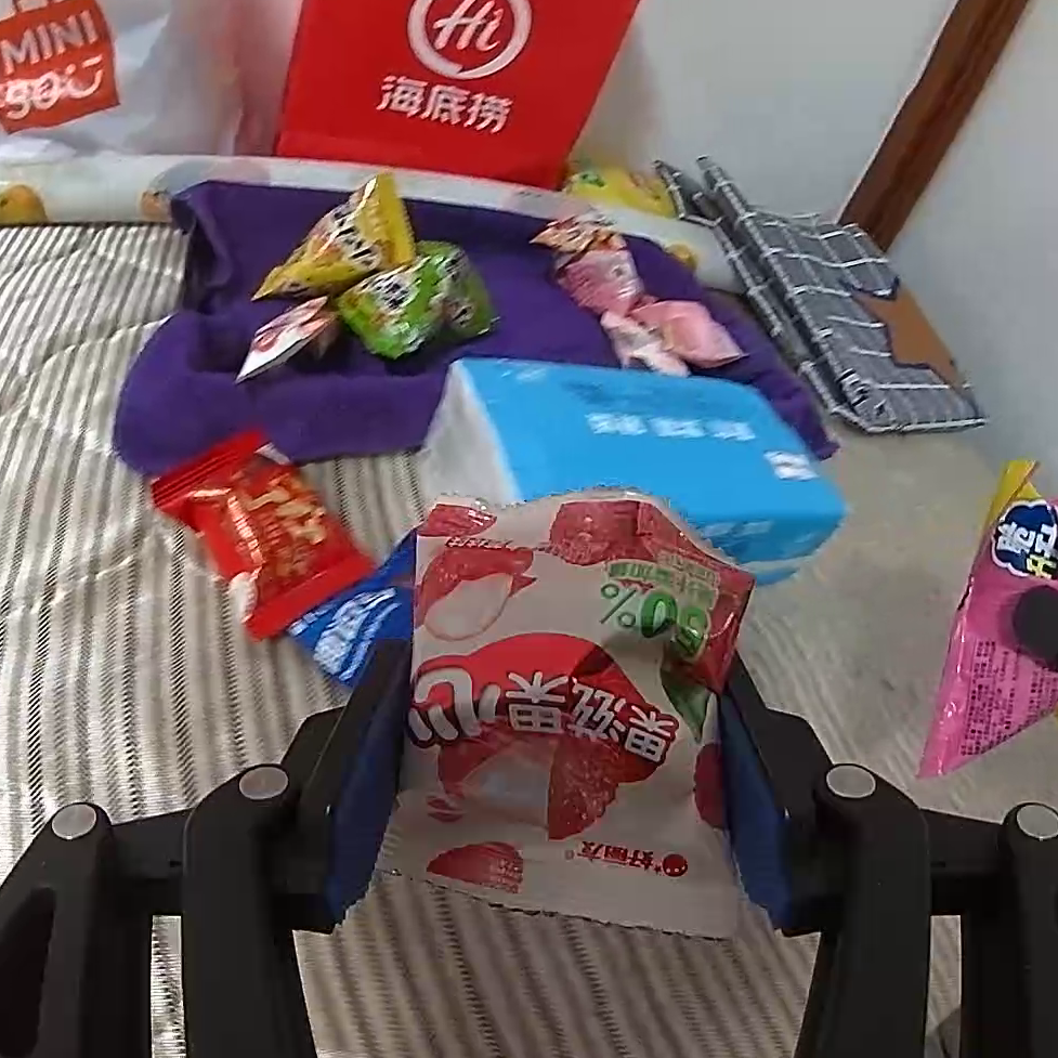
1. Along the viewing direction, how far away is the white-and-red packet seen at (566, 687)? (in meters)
~0.09 meters
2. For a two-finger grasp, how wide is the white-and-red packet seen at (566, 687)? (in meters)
~0.05 meters
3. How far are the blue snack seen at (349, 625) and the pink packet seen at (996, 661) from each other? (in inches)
~8 inches
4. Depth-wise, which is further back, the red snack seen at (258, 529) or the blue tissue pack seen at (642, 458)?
The blue tissue pack
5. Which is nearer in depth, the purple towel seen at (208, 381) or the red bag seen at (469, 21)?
The purple towel
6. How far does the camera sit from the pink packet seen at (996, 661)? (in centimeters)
~16 centimeters
